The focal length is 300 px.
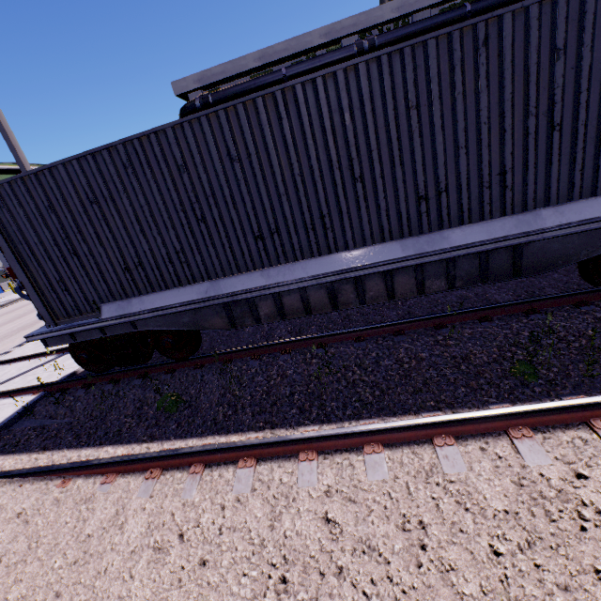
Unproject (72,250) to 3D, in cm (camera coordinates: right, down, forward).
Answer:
(-401, -89, 530)

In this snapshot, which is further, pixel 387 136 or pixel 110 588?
pixel 387 136

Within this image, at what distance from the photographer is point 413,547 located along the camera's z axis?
239cm

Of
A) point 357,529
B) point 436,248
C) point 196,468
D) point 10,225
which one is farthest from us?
point 10,225

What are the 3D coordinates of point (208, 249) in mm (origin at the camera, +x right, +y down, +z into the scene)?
(-1539, -852, 5000)

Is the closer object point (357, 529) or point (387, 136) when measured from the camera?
point (357, 529)

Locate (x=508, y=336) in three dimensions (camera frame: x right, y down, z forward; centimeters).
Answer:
(314, 55, 454)

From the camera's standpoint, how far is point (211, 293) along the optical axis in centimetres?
512

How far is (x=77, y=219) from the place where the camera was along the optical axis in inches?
201

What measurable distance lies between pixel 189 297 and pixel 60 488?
3.05 metres

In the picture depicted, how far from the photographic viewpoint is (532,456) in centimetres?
278

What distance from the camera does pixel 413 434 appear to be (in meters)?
3.25

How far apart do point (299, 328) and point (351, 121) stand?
4.01m

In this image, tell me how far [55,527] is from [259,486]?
238 centimetres

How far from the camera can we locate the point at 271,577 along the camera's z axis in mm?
2432

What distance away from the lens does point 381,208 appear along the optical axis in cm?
444

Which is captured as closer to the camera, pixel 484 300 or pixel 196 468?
pixel 196 468

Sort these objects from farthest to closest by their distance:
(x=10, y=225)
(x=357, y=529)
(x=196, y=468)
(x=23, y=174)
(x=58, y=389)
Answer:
(x=58, y=389) → (x=10, y=225) → (x=23, y=174) → (x=196, y=468) → (x=357, y=529)

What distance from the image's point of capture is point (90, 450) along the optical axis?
4414 mm

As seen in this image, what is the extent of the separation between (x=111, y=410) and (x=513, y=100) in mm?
7934

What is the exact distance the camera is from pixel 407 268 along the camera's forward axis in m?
4.66

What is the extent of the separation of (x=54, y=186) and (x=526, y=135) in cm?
701

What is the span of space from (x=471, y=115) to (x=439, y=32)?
103 cm
